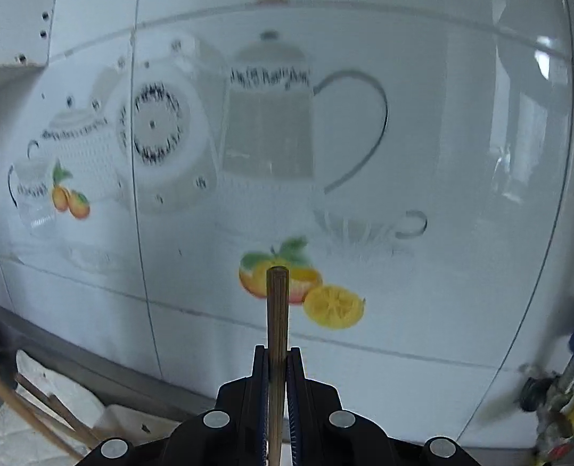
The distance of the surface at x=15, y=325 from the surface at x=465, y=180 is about sixty-three centimetres.
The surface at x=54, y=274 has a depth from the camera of thirty-three centimetres.
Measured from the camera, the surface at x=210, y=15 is twenty centimetres away.
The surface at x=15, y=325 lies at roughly thirty-nine centimetres from the camera.
